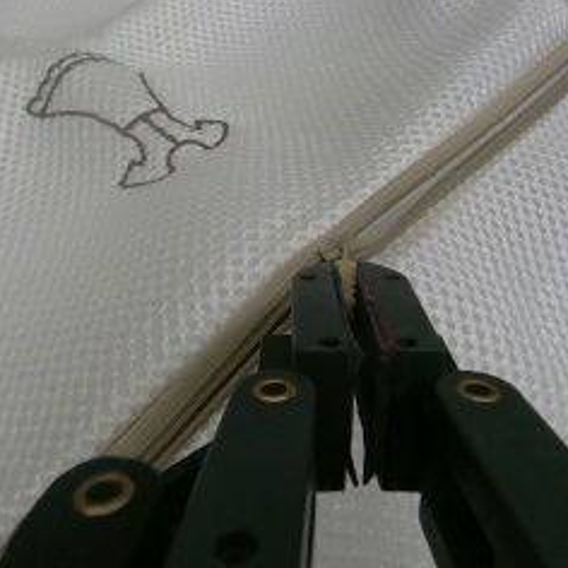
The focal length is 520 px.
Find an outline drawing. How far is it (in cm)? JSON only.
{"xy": [126, 119], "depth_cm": 22.0}
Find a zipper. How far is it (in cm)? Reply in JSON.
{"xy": [494, 128], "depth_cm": 17.9}
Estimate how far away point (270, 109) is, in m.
0.22
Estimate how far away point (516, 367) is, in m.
0.15
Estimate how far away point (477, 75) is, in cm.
18.8
